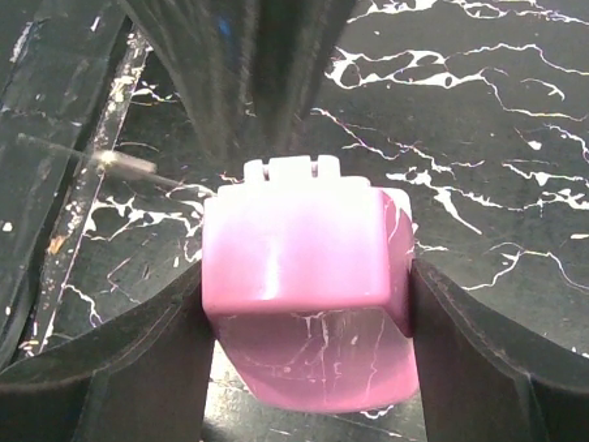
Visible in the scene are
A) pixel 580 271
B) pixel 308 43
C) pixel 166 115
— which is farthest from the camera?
pixel 166 115

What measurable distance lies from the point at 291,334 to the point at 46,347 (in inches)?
9.64

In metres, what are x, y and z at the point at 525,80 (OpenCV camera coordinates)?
(0.145, -0.088, 0.309)

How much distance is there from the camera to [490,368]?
7.6 centimetres

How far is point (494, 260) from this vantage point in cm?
28.8

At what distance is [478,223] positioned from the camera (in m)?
0.294

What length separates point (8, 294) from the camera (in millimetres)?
324

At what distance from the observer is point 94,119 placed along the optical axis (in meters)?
0.346

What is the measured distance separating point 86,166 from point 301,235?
27.6 cm

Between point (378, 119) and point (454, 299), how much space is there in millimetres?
222

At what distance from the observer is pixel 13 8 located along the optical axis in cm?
36.7

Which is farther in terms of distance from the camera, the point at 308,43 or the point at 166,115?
the point at 166,115

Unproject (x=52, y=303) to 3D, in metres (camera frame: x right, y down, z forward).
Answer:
(-0.148, 0.050, 0.320)

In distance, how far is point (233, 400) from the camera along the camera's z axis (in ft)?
0.950

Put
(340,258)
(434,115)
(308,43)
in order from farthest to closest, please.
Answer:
(434,115) → (308,43) → (340,258)

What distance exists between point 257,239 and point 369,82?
0.799 feet

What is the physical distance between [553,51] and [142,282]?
0.960 ft

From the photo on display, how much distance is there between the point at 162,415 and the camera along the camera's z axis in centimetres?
9.1

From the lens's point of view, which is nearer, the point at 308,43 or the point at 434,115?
the point at 308,43

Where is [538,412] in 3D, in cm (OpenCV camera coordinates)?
(2.9, 2.3, 6.0)

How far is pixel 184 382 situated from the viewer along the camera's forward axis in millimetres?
104

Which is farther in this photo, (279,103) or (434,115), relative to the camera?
(434,115)

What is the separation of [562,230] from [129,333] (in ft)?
0.881
